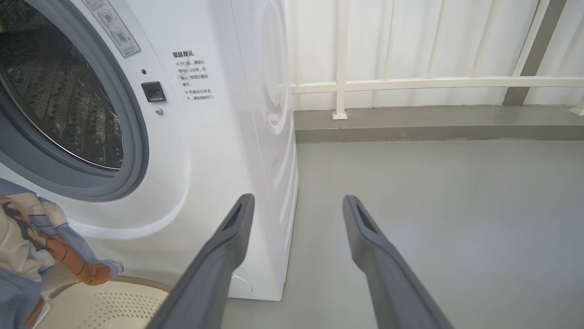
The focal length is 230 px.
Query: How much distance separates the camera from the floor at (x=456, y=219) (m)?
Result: 0.613
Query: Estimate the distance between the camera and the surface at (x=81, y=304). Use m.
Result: 0.432
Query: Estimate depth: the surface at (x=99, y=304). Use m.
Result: 0.448
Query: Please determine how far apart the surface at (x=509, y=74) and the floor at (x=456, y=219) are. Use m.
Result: 0.799
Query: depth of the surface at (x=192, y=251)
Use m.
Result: 0.391
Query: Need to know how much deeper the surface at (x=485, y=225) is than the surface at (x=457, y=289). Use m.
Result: 0.123
